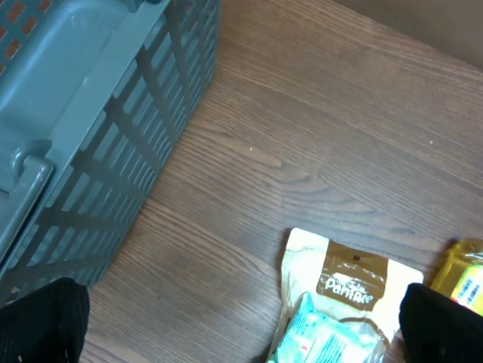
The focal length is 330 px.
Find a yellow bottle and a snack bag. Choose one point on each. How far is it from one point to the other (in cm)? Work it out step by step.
Yellow bottle: pixel (477, 271), depth: about 35.9 cm
Snack bag: pixel (345, 283), depth: about 35.2 cm
Gap across the image: about 15.0 cm
Depth gap = 35.9 - 35.2 = 0.7 cm
Distance = sqrt(gap across the image^2 + depth gap^2) = sqrt(15.0^2 + 0.7^2) = 15.0 cm
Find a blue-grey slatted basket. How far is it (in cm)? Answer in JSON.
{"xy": [63, 81], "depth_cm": 42.0}
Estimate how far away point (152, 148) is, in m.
0.30
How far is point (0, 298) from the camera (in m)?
0.17
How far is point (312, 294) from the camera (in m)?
0.36
